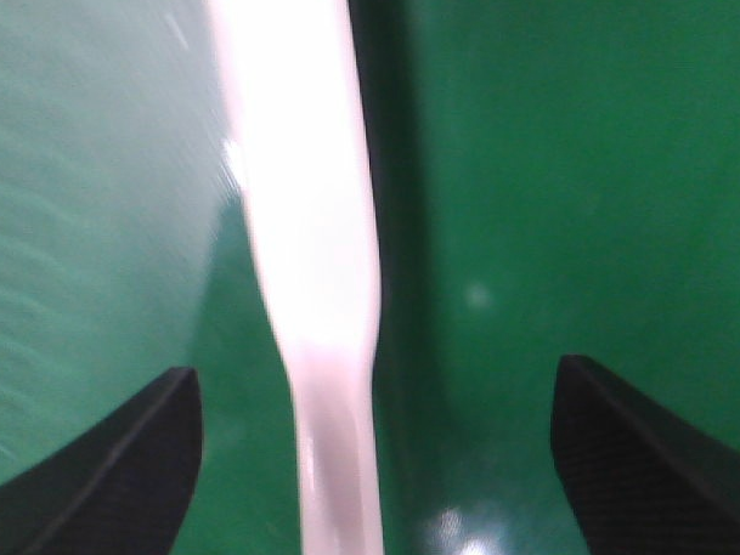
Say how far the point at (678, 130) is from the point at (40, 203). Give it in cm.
24.4 centimeters
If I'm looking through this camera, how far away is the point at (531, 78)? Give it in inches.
8.0 inches
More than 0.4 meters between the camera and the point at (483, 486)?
Nope
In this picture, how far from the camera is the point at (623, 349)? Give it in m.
0.242 meters
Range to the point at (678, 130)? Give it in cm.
20.8 centimeters
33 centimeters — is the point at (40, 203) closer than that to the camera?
Yep
